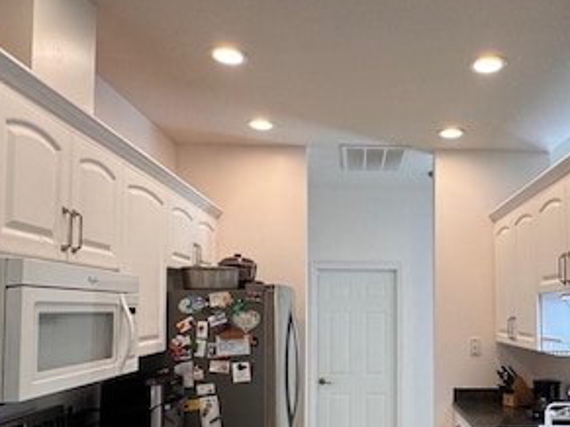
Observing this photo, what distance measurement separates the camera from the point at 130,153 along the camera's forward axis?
98.8 inches

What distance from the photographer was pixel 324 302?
198 inches

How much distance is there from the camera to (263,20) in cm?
230

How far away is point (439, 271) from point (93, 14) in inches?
103

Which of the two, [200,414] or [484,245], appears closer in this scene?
[200,414]

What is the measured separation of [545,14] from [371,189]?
2.99m

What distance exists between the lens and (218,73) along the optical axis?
112 inches

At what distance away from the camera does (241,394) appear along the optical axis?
2768 mm

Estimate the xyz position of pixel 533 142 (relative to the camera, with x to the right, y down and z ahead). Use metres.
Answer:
(1.78, -0.50, 3.59)

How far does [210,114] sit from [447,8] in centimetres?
170

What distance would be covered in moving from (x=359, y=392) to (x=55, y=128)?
12.4ft

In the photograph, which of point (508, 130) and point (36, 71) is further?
point (508, 130)

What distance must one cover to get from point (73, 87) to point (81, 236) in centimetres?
55

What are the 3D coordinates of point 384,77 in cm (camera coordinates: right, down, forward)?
(53, -66, 272)

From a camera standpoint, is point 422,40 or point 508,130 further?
point 508,130

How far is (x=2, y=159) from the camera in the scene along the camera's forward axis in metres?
1.66

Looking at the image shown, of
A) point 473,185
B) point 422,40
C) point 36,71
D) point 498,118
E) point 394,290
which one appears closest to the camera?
point 36,71

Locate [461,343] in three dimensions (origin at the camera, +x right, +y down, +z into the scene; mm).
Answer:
(1304, 959, 3598)

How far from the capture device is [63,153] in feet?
6.52

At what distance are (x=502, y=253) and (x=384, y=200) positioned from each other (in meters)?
1.70

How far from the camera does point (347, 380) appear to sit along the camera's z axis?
4.84 metres

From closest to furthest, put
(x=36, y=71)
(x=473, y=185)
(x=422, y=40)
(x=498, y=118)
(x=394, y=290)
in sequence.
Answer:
1. (x=36, y=71)
2. (x=422, y=40)
3. (x=498, y=118)
4. (x=473, y=185)
5. (x=394, y=290)

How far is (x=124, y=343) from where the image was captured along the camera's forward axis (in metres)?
2.04
